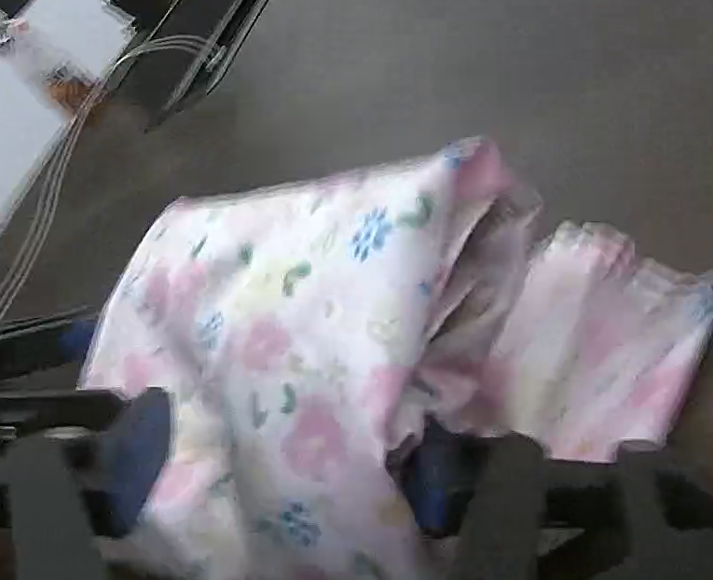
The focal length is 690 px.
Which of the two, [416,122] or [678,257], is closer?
[678,257]

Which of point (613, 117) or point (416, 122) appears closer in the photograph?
point (613, 117)

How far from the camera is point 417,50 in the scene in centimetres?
36.6

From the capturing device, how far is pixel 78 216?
0.62 metres

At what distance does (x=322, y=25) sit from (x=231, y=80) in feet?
0.35

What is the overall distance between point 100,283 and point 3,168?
5.975 feet

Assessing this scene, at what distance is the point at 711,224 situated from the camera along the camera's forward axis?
182 mm

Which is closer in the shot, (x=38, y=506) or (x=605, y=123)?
(x=38, y=506)

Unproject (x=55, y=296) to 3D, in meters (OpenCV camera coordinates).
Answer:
(-0.242, 0.007, 0.523)

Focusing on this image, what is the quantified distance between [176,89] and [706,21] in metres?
0.55

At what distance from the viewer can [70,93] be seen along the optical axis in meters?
0.88

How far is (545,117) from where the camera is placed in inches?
10.26

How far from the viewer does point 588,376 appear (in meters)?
0.15

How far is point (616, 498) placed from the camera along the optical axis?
0.08 metres

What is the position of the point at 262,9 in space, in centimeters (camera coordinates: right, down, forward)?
(-9.0, -27.7, 64.5)

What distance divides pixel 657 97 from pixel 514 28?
0.11m

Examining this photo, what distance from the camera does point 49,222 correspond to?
685 millimetres
